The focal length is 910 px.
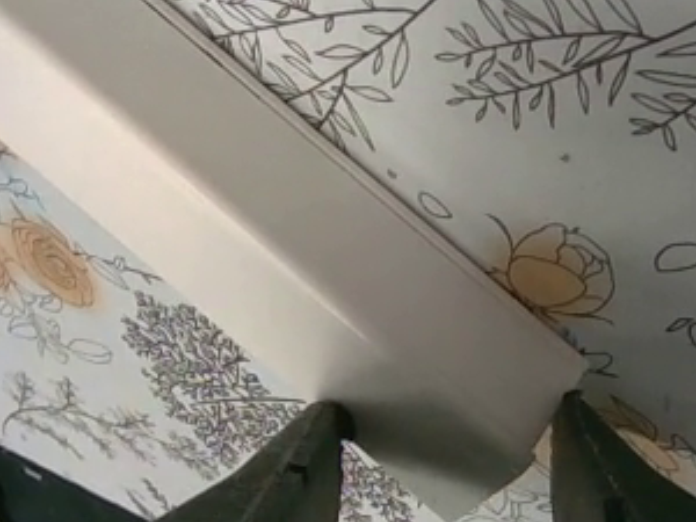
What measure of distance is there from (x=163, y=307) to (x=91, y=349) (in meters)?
0.049

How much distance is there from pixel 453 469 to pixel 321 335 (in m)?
0.029

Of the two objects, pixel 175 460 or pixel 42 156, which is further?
pixel 175 460

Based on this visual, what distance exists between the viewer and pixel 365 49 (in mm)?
132

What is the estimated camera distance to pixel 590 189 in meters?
0.122

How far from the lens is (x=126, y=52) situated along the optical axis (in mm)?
142

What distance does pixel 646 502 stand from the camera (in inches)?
3.68

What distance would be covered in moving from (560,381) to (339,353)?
0.111ft

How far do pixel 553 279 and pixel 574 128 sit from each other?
0.027 m

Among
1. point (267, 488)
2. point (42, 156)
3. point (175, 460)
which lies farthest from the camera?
point (175, 460)

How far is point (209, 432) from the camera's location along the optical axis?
0.242 meters

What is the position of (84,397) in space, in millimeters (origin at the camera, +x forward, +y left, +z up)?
(278, 77, -41)

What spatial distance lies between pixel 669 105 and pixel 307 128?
59 mm

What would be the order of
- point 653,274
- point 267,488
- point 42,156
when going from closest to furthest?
point 267,488 → point 653,274 → point 42,156

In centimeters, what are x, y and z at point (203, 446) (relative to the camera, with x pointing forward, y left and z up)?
(25.0, 3.8, -5.0)

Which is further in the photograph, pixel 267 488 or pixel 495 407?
pixel 495 407

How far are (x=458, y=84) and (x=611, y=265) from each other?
34mm

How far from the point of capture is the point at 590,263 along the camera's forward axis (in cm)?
13.0

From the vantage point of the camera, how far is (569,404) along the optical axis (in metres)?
0.134

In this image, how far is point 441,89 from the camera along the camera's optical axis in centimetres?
12.8

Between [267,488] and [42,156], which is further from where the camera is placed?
[42,156]

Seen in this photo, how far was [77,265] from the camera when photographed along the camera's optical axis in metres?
0.229

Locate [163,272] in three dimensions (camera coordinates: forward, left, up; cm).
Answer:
(15.5, 3.0, -0.2)
